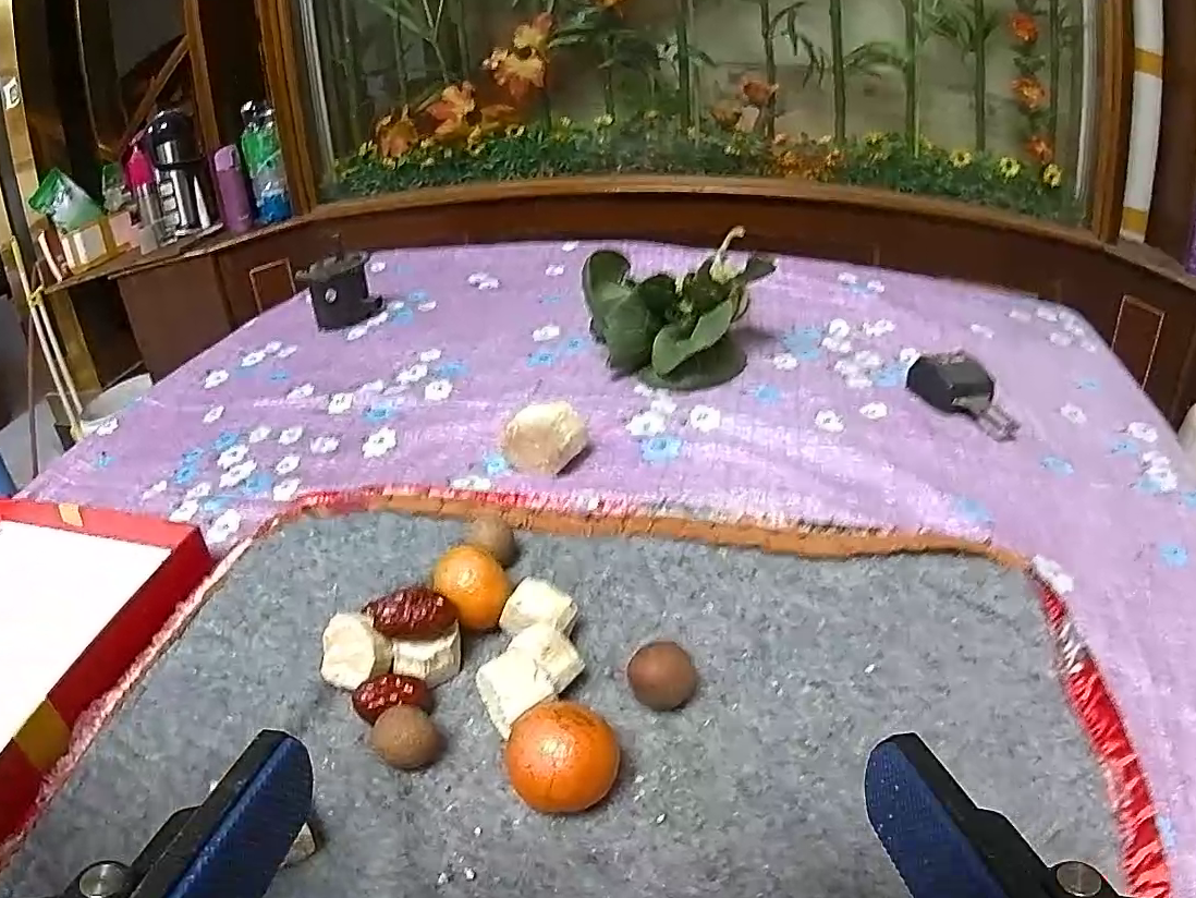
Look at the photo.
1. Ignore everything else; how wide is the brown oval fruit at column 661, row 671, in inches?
0.9 inches.
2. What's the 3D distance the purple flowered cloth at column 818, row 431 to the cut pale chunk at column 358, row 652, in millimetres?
281 millimetres.
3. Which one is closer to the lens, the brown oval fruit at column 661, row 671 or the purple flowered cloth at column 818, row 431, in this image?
The brown oval fruit.
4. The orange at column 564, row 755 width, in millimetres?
34 millimetres.
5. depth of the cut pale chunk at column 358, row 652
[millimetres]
233 millimetres.
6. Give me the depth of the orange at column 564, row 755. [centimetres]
18.5 centimetres.
